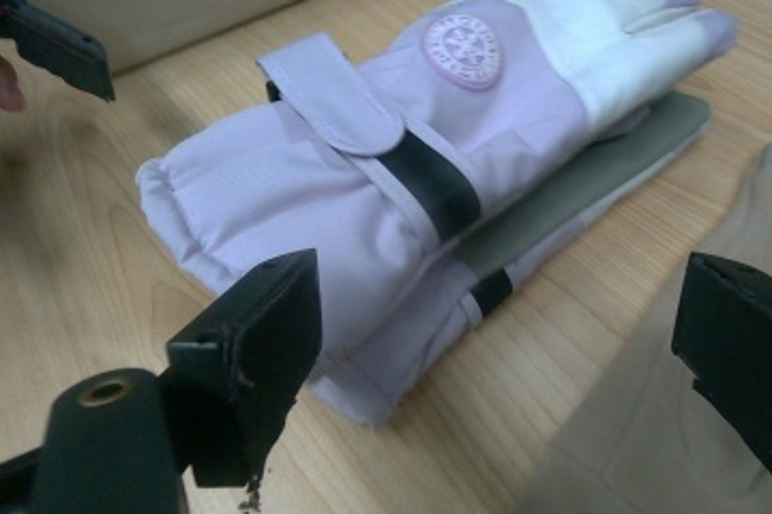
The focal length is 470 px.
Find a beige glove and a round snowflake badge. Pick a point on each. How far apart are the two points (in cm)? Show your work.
Beige glove: pixel (650, 455), depth ≈ 15.2 cm
Round snowflake badge: pixel (459, 37), depth ≈ 15.8 cm
Gap across the image ≈ 15.3 cm
Depth gap = 15.8 − 15.2 = 0.6 cm
Distance = √(gap across the image² + depth gap²) = √(15.3² + 0.6²) = 15.3 cm
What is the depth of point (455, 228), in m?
0.134
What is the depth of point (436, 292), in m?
0.158
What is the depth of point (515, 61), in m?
0.163
